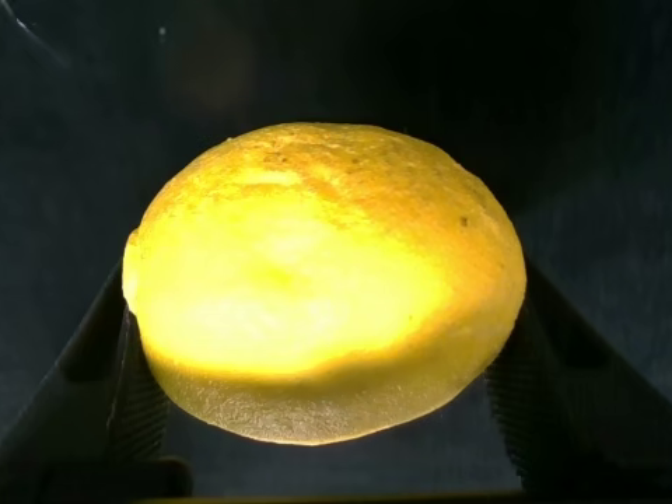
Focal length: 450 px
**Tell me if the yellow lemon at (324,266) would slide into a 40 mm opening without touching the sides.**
no

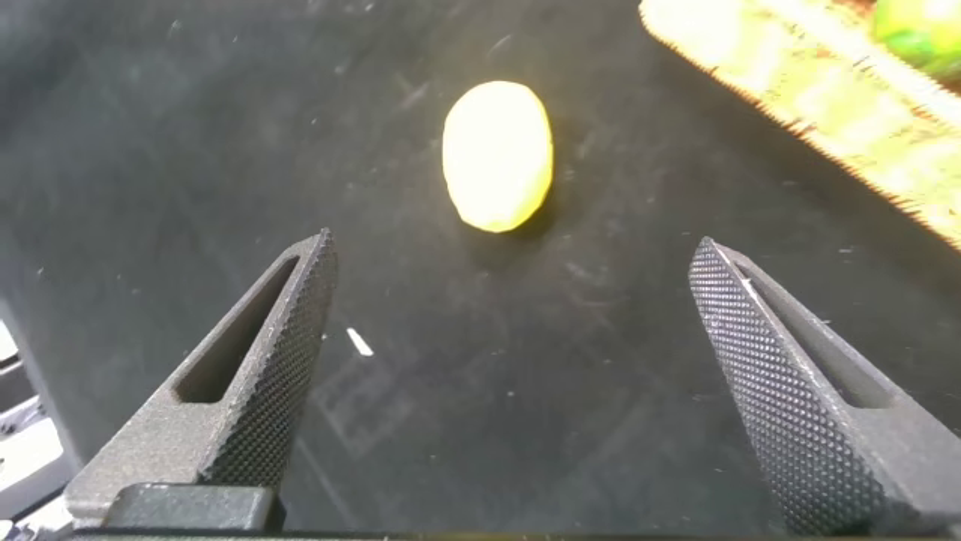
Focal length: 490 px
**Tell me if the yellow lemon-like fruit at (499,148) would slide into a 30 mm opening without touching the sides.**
no

